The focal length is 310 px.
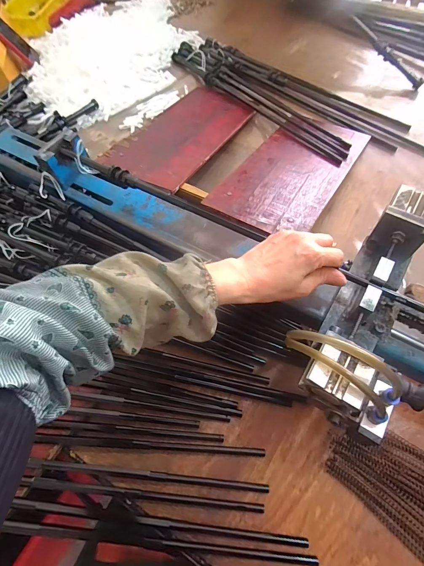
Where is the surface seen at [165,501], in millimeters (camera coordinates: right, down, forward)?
(-58, 267, 383)

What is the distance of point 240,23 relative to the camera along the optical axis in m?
0.89

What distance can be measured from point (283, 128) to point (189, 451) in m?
0.61

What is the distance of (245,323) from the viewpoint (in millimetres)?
449

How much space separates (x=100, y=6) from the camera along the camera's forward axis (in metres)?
0.99

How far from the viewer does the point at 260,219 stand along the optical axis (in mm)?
473

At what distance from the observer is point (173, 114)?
26.10 inches

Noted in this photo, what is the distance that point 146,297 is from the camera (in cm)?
26.0

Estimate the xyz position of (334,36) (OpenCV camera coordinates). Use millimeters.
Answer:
(316, -638, 809)

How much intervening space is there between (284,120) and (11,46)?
0.77m

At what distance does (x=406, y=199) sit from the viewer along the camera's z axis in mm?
369

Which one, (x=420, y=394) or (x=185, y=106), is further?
(x=185, y=106)

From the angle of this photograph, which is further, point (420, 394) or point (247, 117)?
point (247, 117)

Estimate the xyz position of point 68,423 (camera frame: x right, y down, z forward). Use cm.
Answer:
(-18.7, 18.2, 40.6)

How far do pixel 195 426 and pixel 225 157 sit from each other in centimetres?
51.9

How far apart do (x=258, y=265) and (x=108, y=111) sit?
0.63 meters

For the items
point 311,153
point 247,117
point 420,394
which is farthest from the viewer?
point 247,117

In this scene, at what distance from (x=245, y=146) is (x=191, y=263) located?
482 millimetres

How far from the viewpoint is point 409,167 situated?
1.982ft

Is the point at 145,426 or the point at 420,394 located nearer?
the point at 420,394

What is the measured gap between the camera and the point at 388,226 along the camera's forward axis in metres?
0.37

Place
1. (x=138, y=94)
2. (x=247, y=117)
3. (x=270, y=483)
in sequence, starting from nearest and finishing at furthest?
(x=270, y=483)
(x=247, y=117)
(x=138, y=94)

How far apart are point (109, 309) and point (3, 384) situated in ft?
0.29
